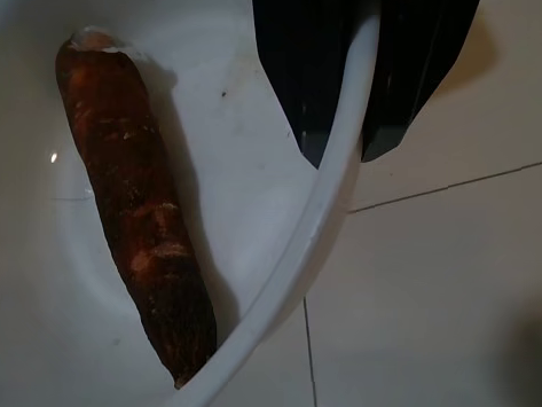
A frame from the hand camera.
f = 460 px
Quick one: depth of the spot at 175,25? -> ~15.8 centimetres
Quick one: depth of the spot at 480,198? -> ~58.3 centimetres
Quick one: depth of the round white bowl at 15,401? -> ~13.0 centimetres
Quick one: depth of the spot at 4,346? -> ~14.7 centimetres
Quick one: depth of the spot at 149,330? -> ~11.5 centimetres
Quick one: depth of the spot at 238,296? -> ~12.2 centimetres
